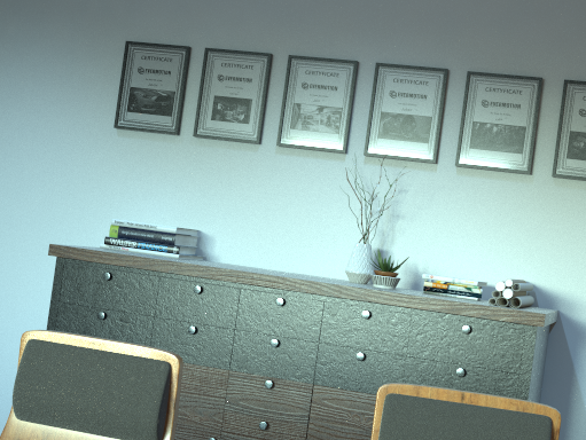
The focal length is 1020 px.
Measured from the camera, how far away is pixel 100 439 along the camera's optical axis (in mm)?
2282

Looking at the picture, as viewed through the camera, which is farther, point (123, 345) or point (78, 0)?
point (78, 0)

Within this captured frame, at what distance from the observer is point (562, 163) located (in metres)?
4.91

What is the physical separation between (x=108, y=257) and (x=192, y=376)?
686 millimetres

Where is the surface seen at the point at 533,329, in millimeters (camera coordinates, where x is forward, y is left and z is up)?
(4207, -1014, -462)

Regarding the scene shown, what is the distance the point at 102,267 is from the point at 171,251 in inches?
17.6

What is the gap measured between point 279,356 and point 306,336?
0.52 ft

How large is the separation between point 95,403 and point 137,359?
13 cm

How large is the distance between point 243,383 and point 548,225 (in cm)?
167

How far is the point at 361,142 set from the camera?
5.27 m

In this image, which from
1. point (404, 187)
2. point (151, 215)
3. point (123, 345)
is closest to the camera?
point (123, 345)

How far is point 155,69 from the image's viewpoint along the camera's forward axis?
18.5ft

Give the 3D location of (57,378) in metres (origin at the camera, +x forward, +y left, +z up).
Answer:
(2.30, 0.52, -0.35)

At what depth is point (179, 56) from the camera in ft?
18.4

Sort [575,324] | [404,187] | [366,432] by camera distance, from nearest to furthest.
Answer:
[366,432] → [575,324] → [404,187]

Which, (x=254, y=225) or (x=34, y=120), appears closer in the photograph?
(x=254, y=225)

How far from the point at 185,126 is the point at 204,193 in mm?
383

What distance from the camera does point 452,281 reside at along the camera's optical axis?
15.6 feet

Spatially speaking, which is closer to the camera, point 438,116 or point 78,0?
point 438,116

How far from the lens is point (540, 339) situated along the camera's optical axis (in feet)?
14.6

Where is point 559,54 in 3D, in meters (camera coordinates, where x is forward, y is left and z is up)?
(4.97, -1.32, 0.83)

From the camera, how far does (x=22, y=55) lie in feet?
19.5

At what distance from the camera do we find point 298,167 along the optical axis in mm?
5372
